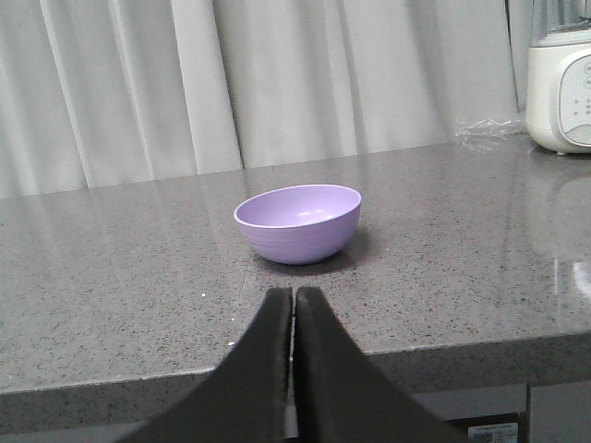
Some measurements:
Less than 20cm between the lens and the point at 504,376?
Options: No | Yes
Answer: No
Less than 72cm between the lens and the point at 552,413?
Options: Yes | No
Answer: Yes
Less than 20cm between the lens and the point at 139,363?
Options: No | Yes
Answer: No
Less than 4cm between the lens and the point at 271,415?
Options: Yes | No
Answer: No
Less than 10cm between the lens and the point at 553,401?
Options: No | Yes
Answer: No
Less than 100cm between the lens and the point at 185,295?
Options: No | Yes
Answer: Yes
